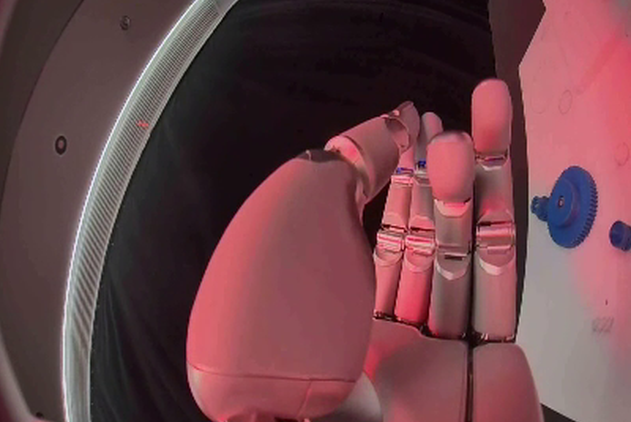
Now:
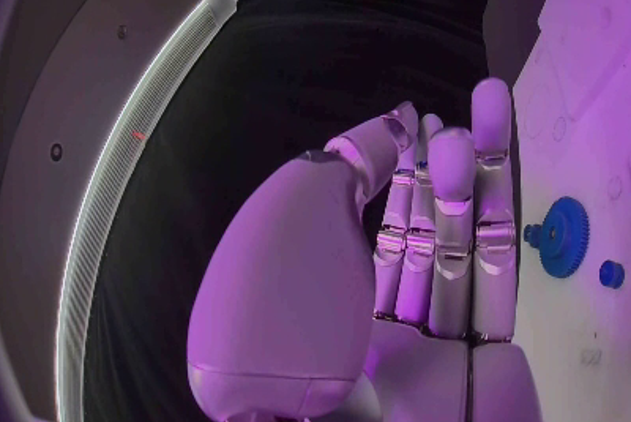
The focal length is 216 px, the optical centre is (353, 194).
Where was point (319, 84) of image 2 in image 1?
[324, 69]
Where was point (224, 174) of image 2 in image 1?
[230, 160]
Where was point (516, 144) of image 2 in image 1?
[522, 121]
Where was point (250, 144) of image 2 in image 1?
[255, 130]
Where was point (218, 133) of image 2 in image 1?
[223, 120]
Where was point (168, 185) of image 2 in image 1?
[173, 173]
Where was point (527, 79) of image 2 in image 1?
[533, 57]
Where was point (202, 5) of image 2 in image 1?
out of view
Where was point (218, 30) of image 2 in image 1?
[221, 19]
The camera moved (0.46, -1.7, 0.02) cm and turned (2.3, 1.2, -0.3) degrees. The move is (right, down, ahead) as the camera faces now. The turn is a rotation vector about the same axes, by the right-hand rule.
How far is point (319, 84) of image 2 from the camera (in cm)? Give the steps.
Same point in image 1: (324, 69)
Lens distortion: too large to triangulate
Depth by eye ≈ 85.4 cm
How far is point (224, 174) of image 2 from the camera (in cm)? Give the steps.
Same point in image 1: (230, 160)
Lens distortion: too large to triangulate
Depth by eye ≈ 79.7 cm
